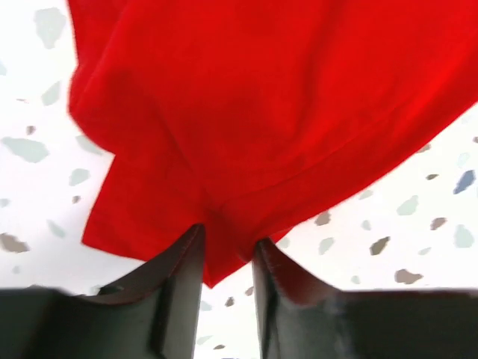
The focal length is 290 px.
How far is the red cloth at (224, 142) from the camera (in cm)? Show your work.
Physical size: about 17.3 cm
Opposite edges: (95, 142), (426, 142)
Apparent size = 426 - 95 = 331 px
Depth = focal length * physical size / apparent size = 290 * 17.3 / 331 = 15.2 cm
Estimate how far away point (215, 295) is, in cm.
19.6
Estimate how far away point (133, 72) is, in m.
0.131
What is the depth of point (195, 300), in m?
0.110
